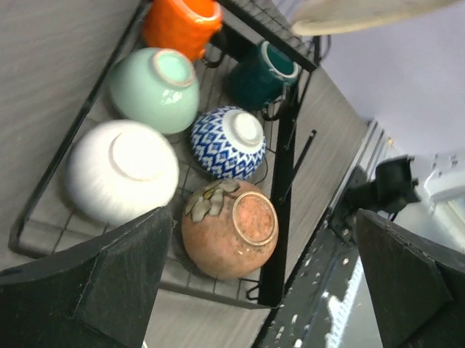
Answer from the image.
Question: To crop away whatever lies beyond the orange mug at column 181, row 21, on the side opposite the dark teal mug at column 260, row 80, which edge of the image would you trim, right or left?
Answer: left

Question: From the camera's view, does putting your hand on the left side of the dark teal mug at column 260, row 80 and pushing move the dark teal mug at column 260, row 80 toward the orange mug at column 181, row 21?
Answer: no

